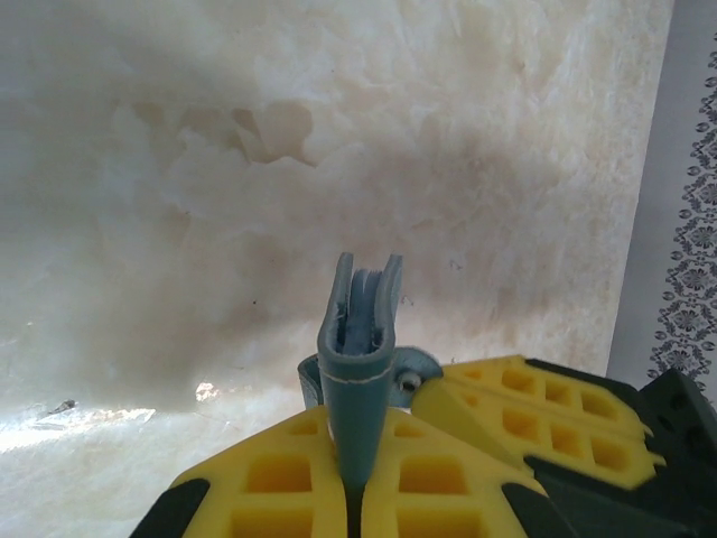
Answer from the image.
Question: Does the gap between the lens and point (303,73) exceed 9 cm?
Answer: yes

Question: From the camera, how far is point (63,220) (centimeters)? A rough figure will do. Just the number.
Answer: 14

Question: which one closer to camera, the card holder at (359,336) or point (159,201)?
Answer: card holder at (359,336)

Question: Say whether point (68,476) is located less than 40 cm from the camera that shot this.
Answer: yes

Question: Depth estimate for point (419,276), please. [centimeters] A rough figure will do. Just the number.
Answer: 27

Question: Depth comparison between point (425,92) and point (39,241): which is farther?
Answer: point (425,92)

Question: Between the card holder at (359,336) and point (39,241), what's the distance (centimeters)? A rough figure will do. Just the number.
Answer: 11

